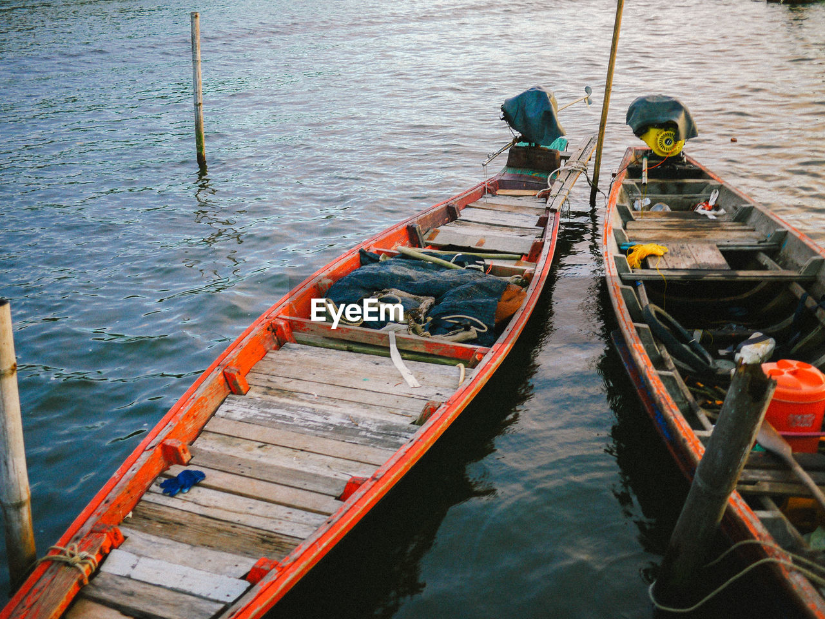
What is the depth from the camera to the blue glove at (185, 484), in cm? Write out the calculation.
Edge pixels: (163, 493), (203, 472)
Physical span across the line of sight ≈ 38.8 cm
Apparent span = √((203 − 163)² + (493 − 472)²) = 45 px
Focal length ≈ 580 px
Depth = focal length × physical span ÷ apparent span = 580 × 38.8 ÷ 45 = 500.1 cm
